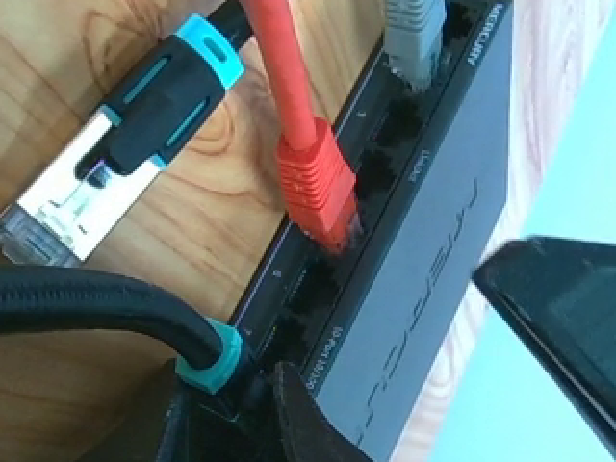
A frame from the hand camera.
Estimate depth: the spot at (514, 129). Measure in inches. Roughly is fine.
15 in

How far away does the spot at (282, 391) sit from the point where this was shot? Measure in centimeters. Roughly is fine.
13 cm

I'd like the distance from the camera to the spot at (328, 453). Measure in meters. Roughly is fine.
0.10 m

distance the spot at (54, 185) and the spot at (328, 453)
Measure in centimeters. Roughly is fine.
5 cm

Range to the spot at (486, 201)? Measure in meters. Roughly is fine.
0.23 m

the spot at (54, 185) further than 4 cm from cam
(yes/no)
Yes

